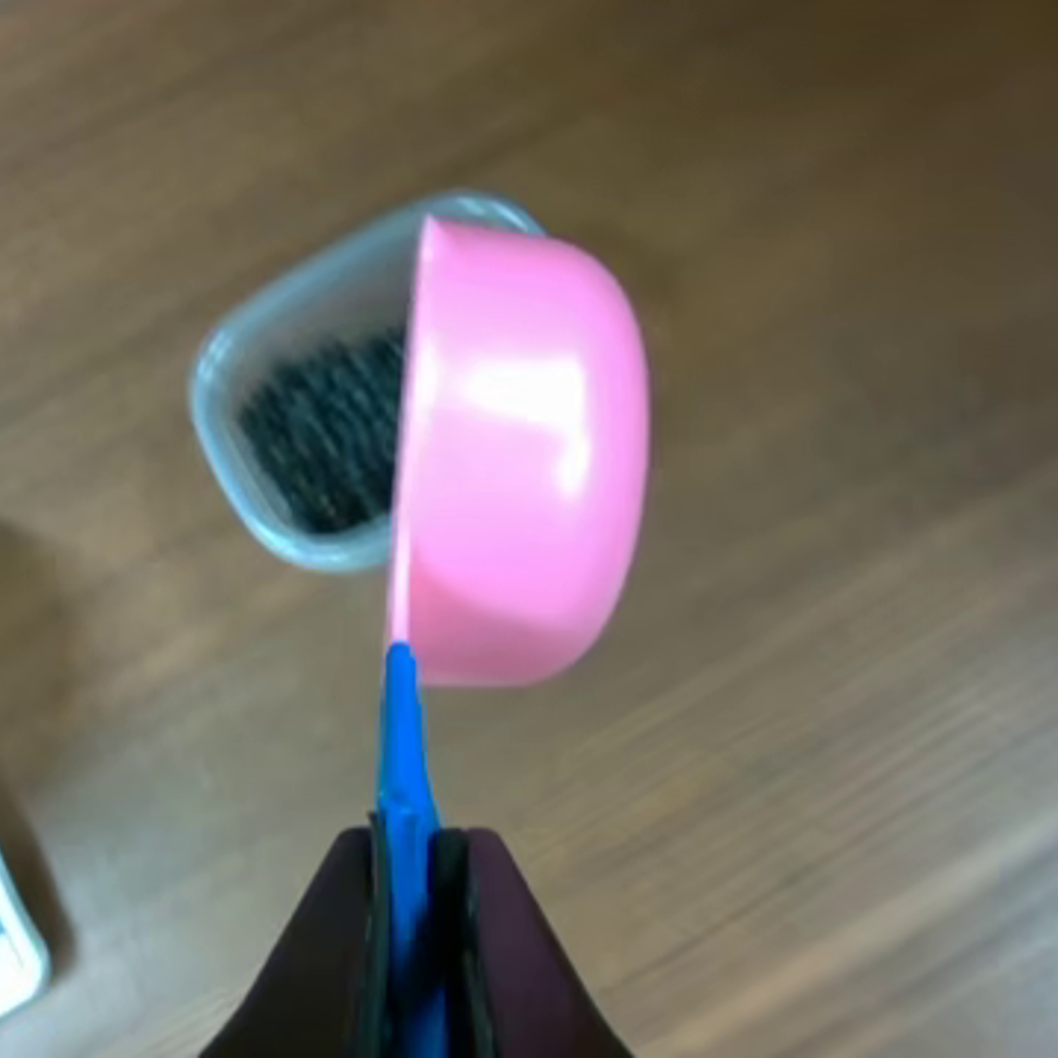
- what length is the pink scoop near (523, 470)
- 6.4 cm
